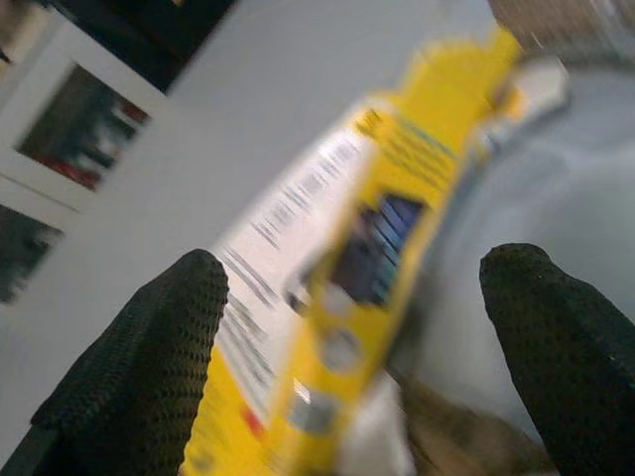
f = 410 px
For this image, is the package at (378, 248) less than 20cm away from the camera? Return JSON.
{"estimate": true}
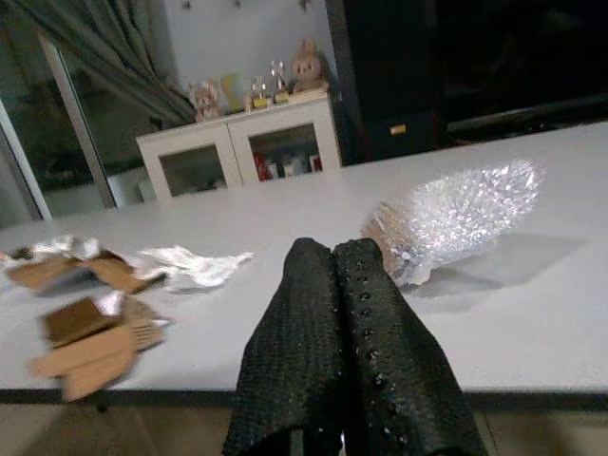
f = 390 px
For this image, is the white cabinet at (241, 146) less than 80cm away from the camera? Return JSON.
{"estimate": false}
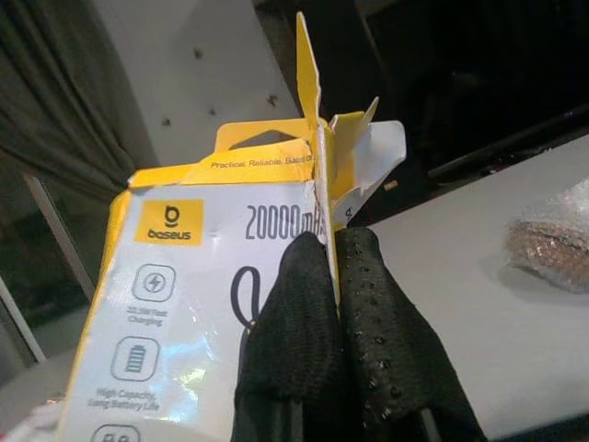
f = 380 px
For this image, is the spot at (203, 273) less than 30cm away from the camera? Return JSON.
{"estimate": true}
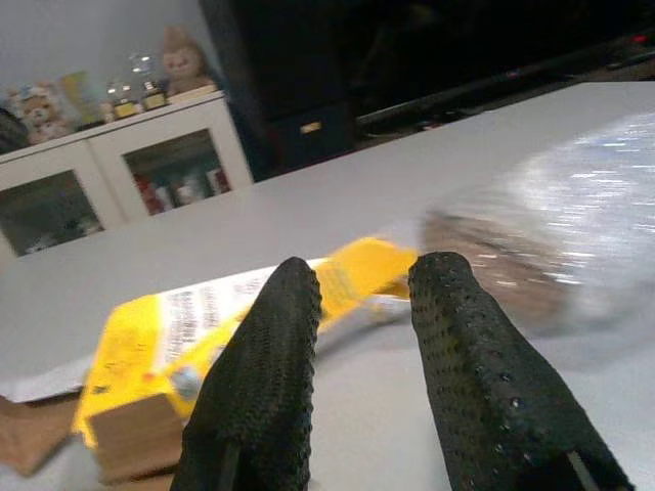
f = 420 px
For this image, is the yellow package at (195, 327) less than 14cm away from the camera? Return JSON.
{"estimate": false}
